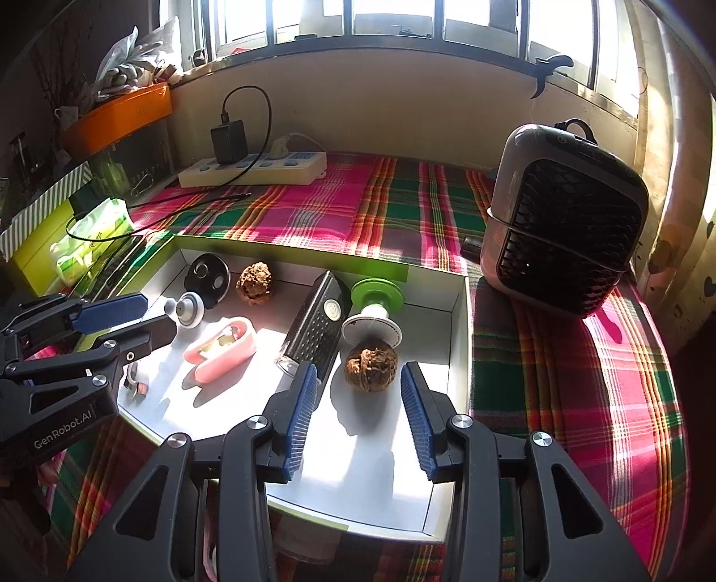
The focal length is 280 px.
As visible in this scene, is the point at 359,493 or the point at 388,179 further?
the point at 388,179

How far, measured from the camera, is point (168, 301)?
15.5 centimetres

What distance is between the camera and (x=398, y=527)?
0.096 meters

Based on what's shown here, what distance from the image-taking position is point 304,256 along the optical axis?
18.4cm

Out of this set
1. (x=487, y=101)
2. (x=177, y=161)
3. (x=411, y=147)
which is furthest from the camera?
(x=177, y=161)

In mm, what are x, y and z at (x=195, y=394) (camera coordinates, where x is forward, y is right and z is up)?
(143, -100, -59)

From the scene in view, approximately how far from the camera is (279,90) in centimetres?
36.0

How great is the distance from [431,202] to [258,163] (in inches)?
9.87

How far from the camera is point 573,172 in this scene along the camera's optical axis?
11.1 centimetres

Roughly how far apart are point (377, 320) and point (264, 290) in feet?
0.268

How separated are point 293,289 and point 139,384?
0.440ft

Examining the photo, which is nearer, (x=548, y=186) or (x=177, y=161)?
(x=548, y=186)

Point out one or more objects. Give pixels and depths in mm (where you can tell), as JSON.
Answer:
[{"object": "orange bin", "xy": [119, 117]}, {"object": "pink case", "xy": [222, 347], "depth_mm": 152}, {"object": "black grater-like bar", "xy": [316, 325], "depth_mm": 150}, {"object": "shallow white box", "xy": [459, 358]}]

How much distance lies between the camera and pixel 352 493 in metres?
0.110

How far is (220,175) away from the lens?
13.90 inches

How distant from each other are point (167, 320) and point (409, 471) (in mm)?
154

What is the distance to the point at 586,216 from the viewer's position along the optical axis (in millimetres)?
121

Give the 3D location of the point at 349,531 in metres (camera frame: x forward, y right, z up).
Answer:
(0.073, -0.002, -0.083)
